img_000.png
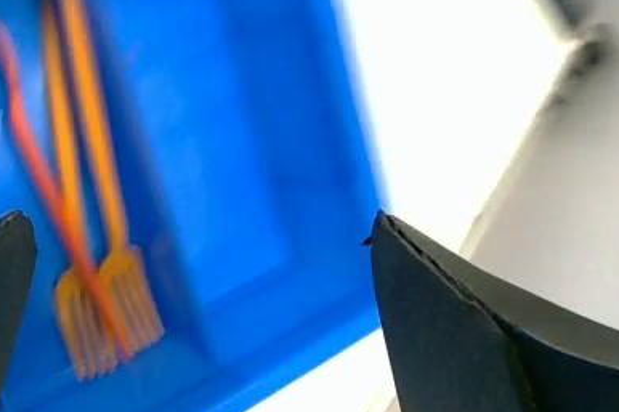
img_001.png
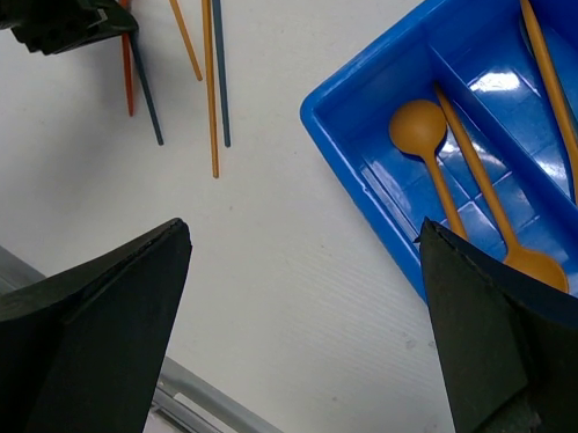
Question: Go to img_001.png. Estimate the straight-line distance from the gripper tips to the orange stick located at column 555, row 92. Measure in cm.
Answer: 22.0

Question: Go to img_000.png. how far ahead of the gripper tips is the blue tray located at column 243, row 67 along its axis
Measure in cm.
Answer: 15.5

